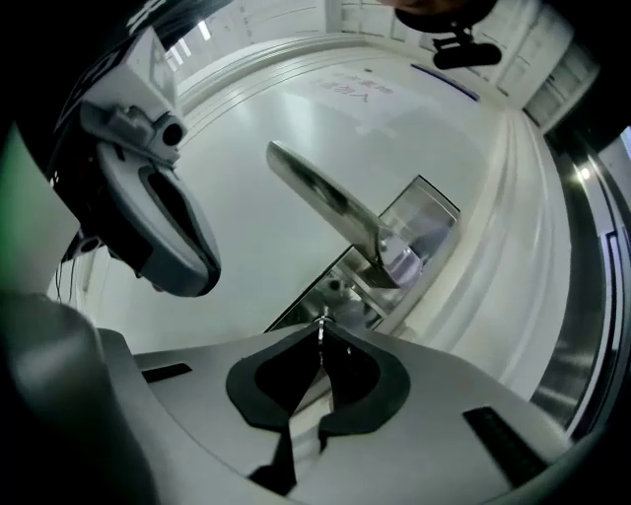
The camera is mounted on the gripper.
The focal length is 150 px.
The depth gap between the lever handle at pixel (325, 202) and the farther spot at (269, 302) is 5.9 centimetres.
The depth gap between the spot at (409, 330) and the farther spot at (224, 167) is 9.2 centimetres.
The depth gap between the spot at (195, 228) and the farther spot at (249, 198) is 9.1 centimetres.
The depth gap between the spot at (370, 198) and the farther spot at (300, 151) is 2.7 centimetres.
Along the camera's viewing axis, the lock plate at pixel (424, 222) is 13.5 centimetres out.
